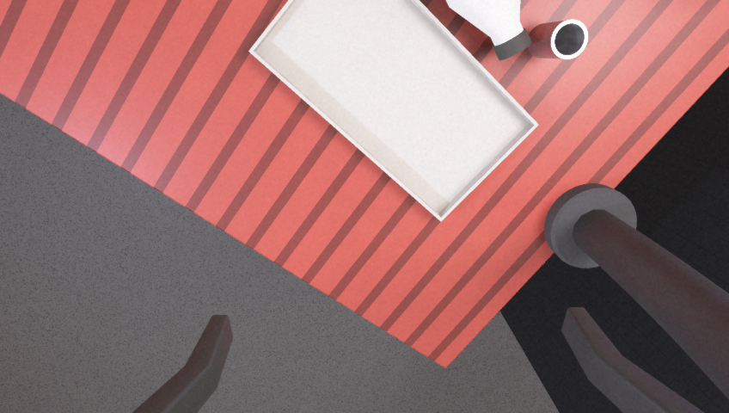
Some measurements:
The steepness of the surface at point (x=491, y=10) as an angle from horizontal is 36 degrees.
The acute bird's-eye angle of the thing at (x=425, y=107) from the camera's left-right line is 42 degrees.
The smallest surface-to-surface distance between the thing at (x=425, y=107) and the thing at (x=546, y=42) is 41 mm.
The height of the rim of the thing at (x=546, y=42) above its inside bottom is 50 mm.
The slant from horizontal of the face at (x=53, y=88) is 0 degrees.
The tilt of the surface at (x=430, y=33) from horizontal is 0 degrees.
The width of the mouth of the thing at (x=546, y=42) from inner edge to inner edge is 25 mm.
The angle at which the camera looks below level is 71 degrees.
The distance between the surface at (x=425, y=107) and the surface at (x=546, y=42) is 117 mm.
